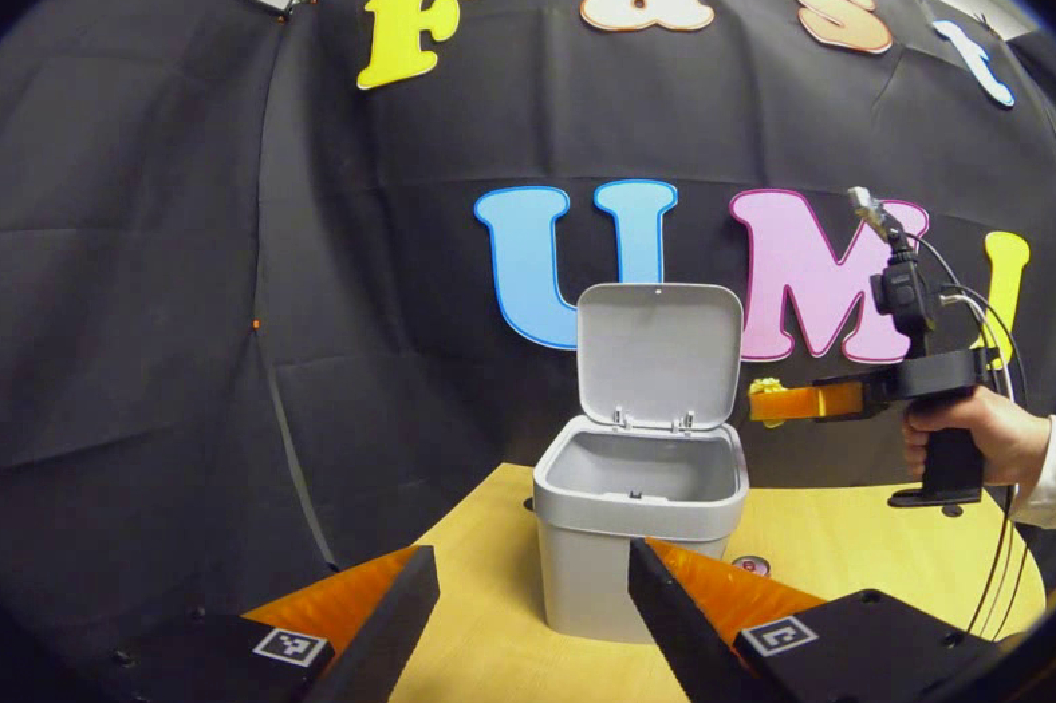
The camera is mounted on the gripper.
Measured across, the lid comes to 0.201 metres.
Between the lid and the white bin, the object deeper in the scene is the white bin.
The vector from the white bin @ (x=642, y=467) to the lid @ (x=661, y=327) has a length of 0.233 metres.
